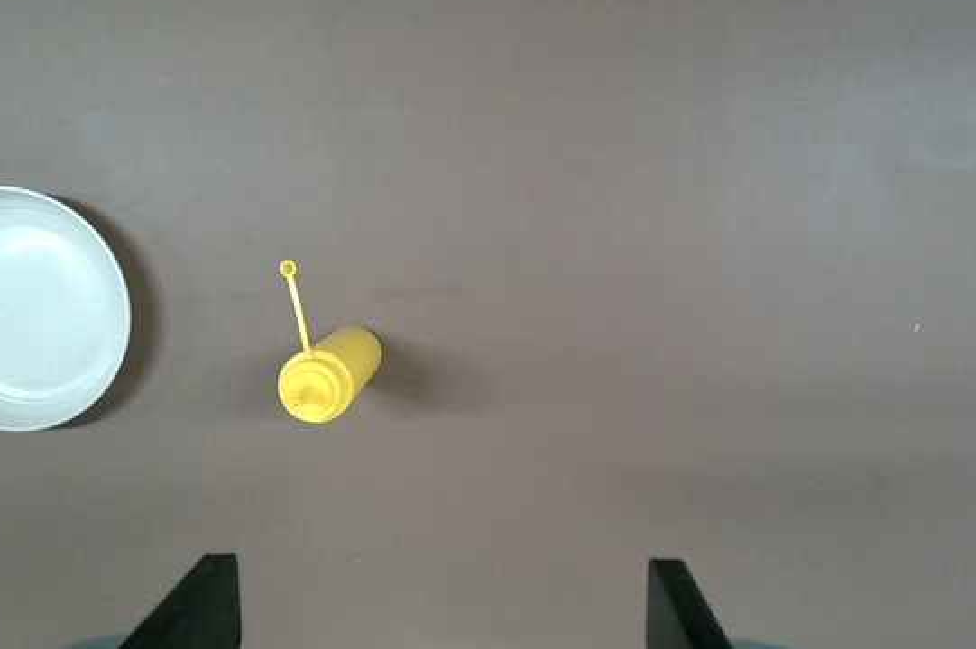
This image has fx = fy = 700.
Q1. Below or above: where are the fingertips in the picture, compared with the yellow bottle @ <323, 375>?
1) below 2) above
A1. 1)

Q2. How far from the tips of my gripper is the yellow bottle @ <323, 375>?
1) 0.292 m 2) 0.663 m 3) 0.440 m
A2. 1)

